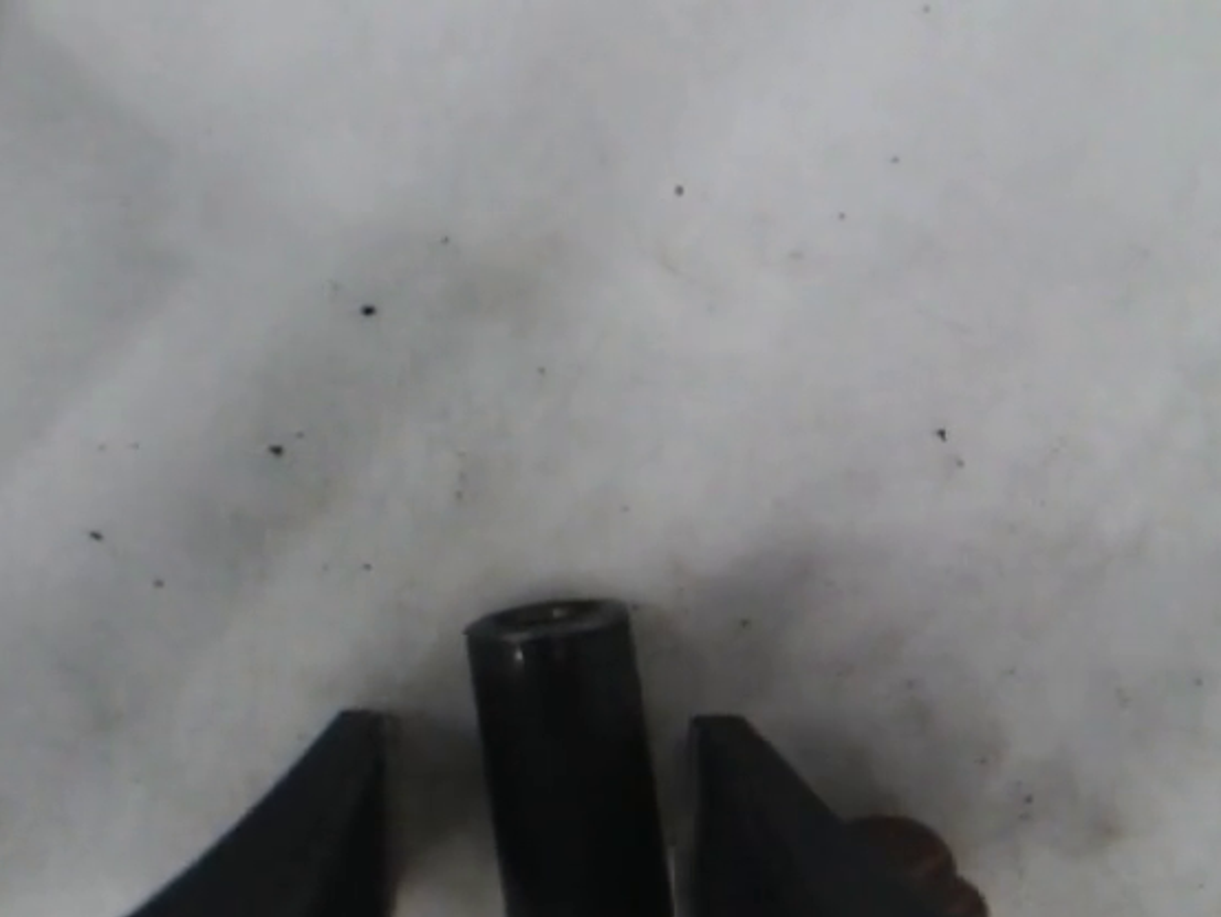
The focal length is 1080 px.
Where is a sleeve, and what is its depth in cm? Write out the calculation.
Position in the image: (569, 772)
Edge pixels: (489, 793), (653, 769)
Apparent span = √((653 − 489)² + (793 − 769)²) = 166 px
Real span ≈ 1.8 cm
Depth = focal length × real span / apparent span = 1080 × 1.8 / 166 = 11.7 cm
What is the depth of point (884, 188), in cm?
13.0
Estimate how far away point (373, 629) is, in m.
0.126
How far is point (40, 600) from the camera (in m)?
0.121
